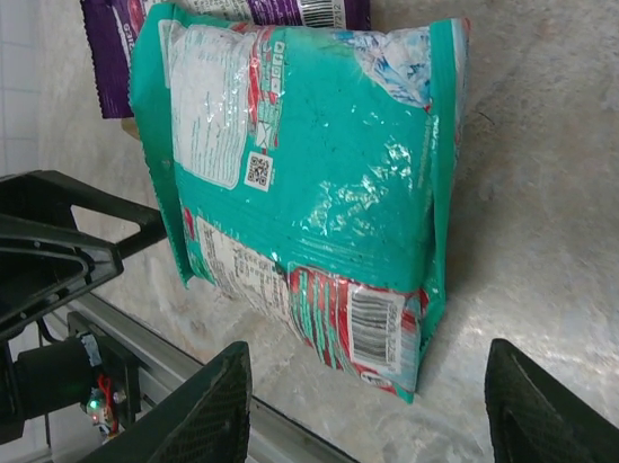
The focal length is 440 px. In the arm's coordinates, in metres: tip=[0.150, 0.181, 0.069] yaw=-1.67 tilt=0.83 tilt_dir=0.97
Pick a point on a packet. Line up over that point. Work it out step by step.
Packet: at (300, 145)
Spot straight below the gripper: (509, 299)
Error right in the image ≈ -0.050 m
Error up in the image ≈ 0.048 m
Image right, in the arm's axes = (cos(yaw), sin(yaw)) = (cos(-1.67), sin(-1.67)) = (-0.099, -0.995)
Image up, in the arm's axes = (-sin(yaw), cos(yaw)) = (0.995, -0.099)
Move = error right × image right + error up × image up = -0.050 × (-0.099, -0.995) + 0.048 × (0.995, -0.099) = (0.053, 0.045) m
New position = tip + move = (0.150, 0.181) + (0.053, 0.045) = (0.203, 0.226) m
Length of the move = √(0.053² + 0.045²) = 0.070 m
Already lined up (within 0.02 m)? 0.070 ≥ 0.02, so no
